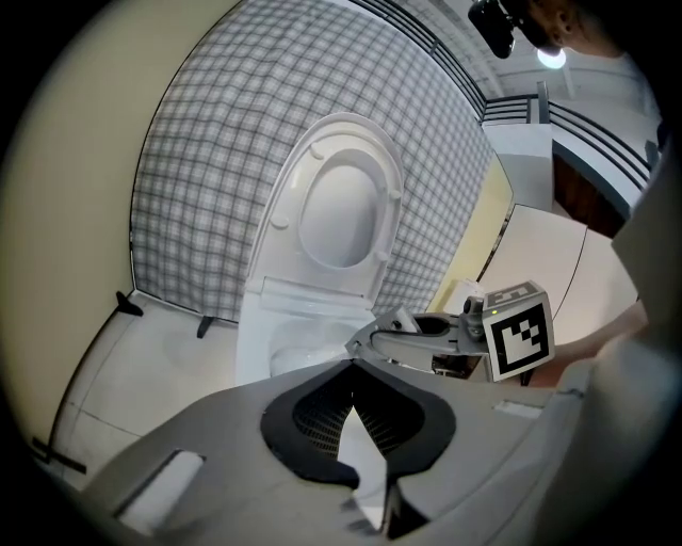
What's the range from the camera to point x=429, y=355? Round it. 14 cm
Is point x=277, y=270 further back in the scene than point x=342, y=278? nope
Depth of point x=268, y=261 from the viewer? Round it. 36 cm
Figure out whether point x=318, y=372 or point x=214, y=187 is nearer the camera. point x=318, y=372
Straight-line distance, point x=477, y=252 to point x=318, y=372? Round it. 170 cm
How far is point x=477, y=252 from where the picture was taken? Round it. 121 cm
Quick check: how far is point x=429, y=355 from point x=214, y=187? Round it. 76 cm
Could you work out the distance between point x=268, y=261 and point x=277, y=270? Round it. 3 cm
